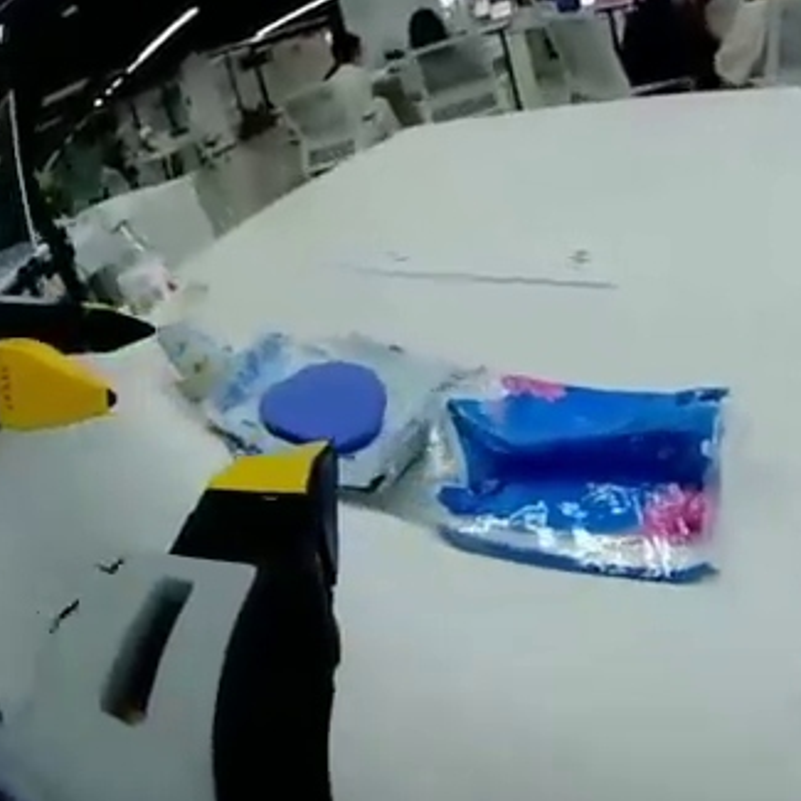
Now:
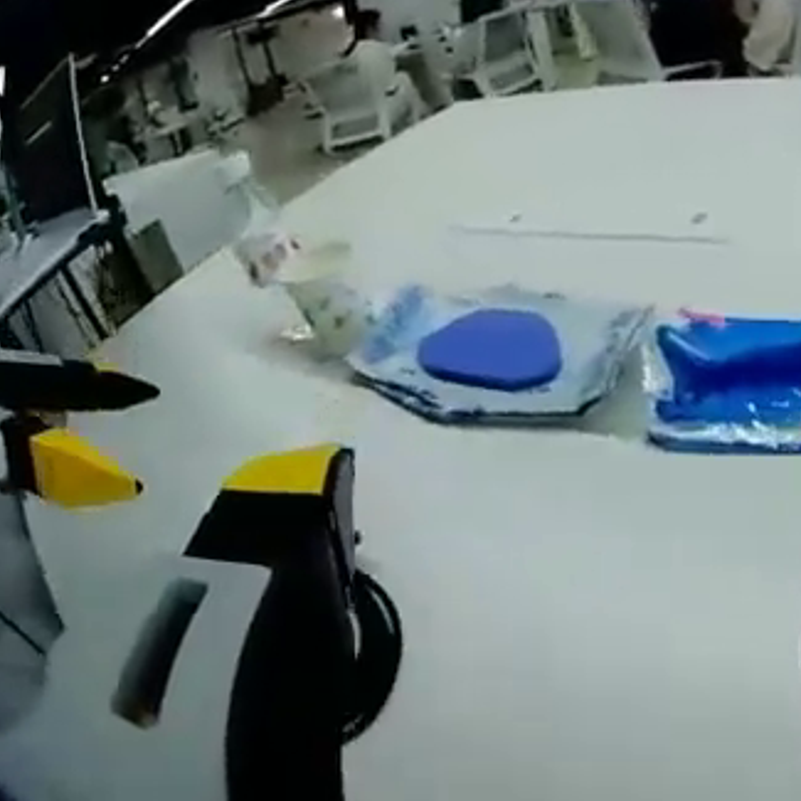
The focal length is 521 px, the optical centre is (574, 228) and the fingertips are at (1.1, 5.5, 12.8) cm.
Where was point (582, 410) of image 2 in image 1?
[374, 486]
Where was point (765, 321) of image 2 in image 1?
[613, 393]
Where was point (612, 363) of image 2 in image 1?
[410, 437]
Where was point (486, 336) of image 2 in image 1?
[319, 391]
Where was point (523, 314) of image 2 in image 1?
[360, 368]
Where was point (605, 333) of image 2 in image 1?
[428, 397]
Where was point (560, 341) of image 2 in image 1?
[386, 401]
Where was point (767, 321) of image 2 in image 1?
[616, 393]
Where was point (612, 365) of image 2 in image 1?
[410, 440]
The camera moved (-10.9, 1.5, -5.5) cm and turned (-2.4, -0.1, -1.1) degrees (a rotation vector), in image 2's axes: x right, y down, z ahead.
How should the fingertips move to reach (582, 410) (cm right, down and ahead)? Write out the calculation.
Match in image 1: (374, 486)
Lens distortion: too large to triangulate
Estimated depth ≈ 28.6 cm
Right of the camera ≈ 0.5 cm
Down from the camera ≈ 10.4 cm
From the fingertips = (right, down, depth) − fingertips = (0.5, 10.4, 28.6) − (1.1, 5.5, 12.8) = (-0.6, 4.9, 15.8) cm
Between the fingers? no
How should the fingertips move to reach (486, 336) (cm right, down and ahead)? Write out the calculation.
Match in image 1: (319, 391)
Lens distortion: too large to triangulate
Estimated depth ≈ 37.0 cm
Right of the camera ≈ -6.4 cm
Down from the camera ≈ 7.9 cm
From the fingertips = (right, down, depth) − fingertips = (-6.4, 7.9, 37.0) − (1.1, 5.5, 12.8) = (-7.5, 2.4, 24.2) cm
Between the fingers? no
